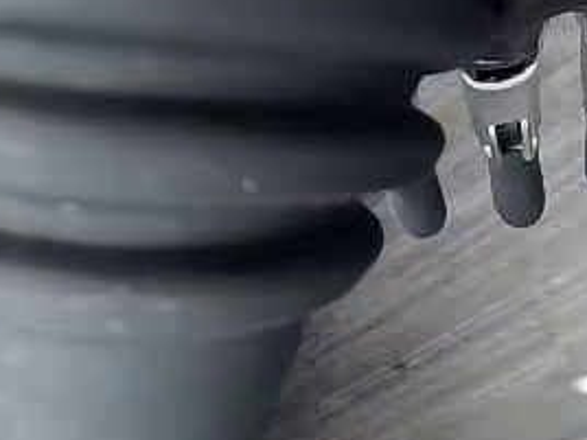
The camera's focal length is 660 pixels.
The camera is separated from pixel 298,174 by 5.5 cm.
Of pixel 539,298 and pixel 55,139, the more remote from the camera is pixel 539,298.
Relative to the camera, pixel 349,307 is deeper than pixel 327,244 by 67.0 cm.
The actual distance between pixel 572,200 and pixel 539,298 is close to 9.8 cm.
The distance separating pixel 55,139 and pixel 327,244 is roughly 2.3 cm.
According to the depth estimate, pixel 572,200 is 58.8 cm from the camera.
